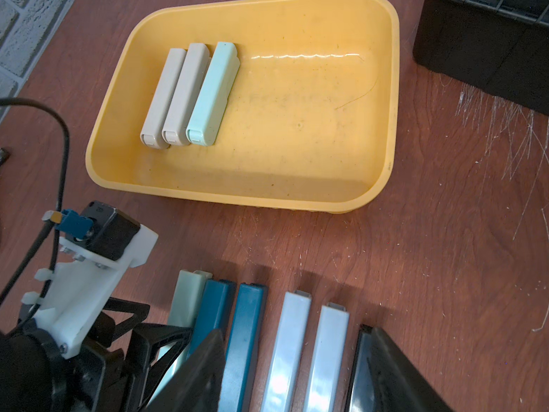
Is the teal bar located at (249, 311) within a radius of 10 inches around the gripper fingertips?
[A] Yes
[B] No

A

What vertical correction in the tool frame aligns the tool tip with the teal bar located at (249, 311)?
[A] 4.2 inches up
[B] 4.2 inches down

B

